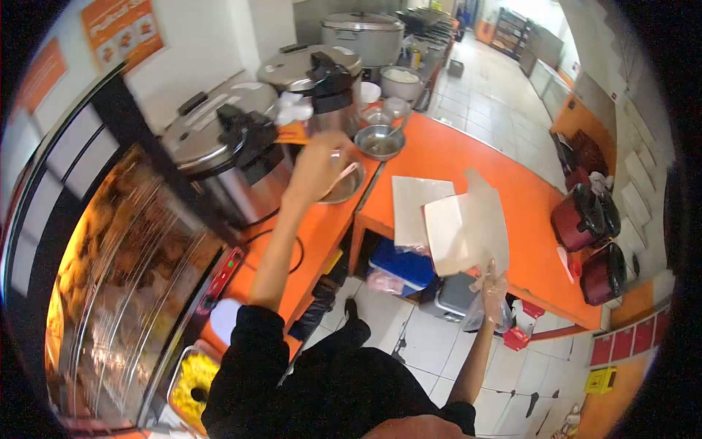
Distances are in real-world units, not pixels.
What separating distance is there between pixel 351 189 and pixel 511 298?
131.9 cm

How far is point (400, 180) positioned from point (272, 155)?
47.4cm

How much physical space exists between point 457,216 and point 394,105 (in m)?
0.67

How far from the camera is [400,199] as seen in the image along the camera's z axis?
2.453ft

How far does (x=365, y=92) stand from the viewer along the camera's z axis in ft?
3.00

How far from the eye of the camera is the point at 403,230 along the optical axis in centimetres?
71.3

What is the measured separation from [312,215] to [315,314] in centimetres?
76.0

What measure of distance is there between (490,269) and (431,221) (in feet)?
0.60

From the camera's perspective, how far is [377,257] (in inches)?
40.90

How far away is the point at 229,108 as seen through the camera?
0.42 metres

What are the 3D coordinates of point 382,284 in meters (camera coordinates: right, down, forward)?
(0.204, 0.306, 0.995)

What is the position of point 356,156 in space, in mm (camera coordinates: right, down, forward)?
(69, -228, 809)

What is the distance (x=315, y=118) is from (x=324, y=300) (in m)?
1.01

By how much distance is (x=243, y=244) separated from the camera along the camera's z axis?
66.5 centimetres

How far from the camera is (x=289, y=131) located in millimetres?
520

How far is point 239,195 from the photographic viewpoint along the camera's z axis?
2.032ft

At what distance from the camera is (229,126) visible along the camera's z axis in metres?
0.42

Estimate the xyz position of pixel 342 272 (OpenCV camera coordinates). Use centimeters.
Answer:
(3.0, 34.4, 141.1)
